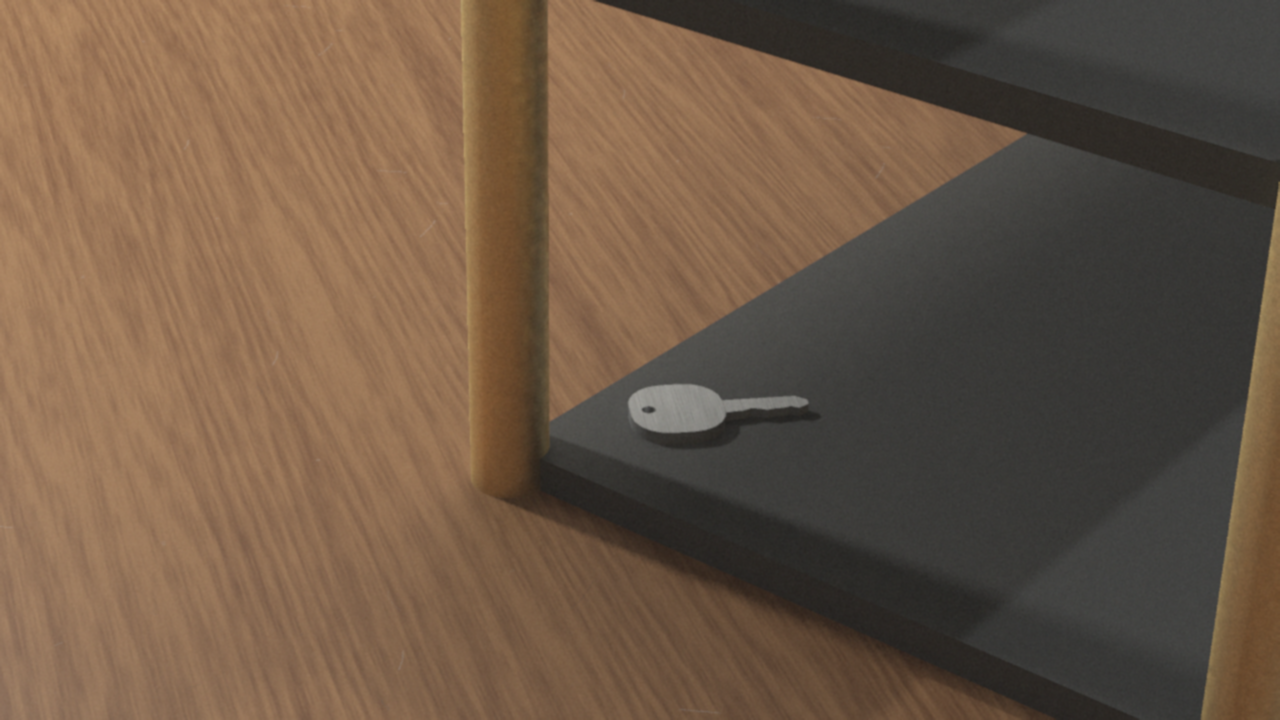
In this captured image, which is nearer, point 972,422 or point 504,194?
point 504,194

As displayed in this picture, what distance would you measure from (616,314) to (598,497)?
116mm

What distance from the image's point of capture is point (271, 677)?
2.077ft

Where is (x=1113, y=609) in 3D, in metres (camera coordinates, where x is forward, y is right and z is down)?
(0.645, 0.117, 0.062)

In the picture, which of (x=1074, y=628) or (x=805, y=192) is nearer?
(x=1074, y=628)

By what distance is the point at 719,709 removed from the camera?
0.624 meters

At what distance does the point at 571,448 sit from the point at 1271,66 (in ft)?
0.745

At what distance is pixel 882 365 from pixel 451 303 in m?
0.140

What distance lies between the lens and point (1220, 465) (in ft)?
2.318

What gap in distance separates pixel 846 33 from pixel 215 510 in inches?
8.94

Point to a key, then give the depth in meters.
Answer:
(698, 412), 0.720 meters

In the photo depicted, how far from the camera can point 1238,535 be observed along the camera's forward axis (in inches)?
21.93

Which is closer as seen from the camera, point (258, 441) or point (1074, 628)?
point (1074, 628)

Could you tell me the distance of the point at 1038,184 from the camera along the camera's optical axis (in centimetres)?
86.2

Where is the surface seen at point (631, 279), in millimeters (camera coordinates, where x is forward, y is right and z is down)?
(820, -3, -25)

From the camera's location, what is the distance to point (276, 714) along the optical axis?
0.620 meters

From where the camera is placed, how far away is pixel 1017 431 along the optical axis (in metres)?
0.721

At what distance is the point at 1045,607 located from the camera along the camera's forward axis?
64.6 centimetres
